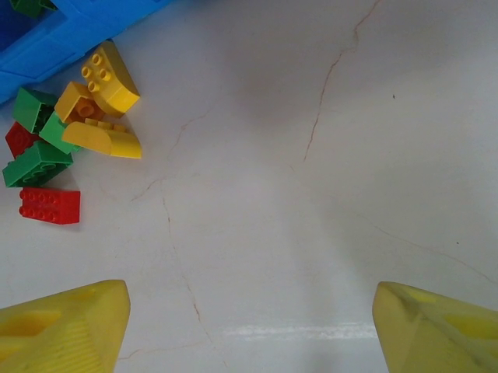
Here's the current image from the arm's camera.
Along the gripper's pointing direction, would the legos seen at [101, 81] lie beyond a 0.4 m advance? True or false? false
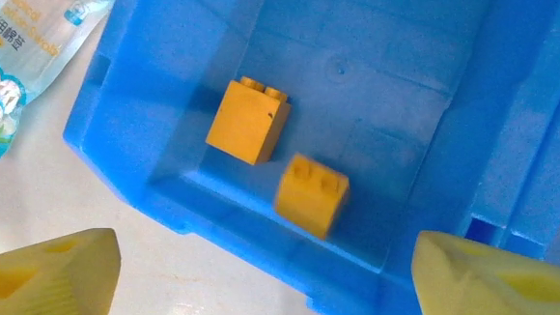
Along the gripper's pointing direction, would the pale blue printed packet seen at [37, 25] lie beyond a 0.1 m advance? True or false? true
